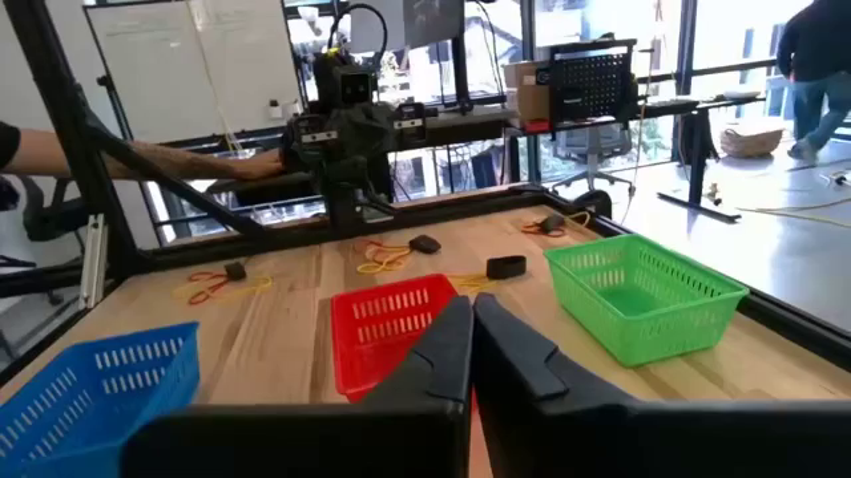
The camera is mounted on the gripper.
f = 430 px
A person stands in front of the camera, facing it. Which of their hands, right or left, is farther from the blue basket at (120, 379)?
left
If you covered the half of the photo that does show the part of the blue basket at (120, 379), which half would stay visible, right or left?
right
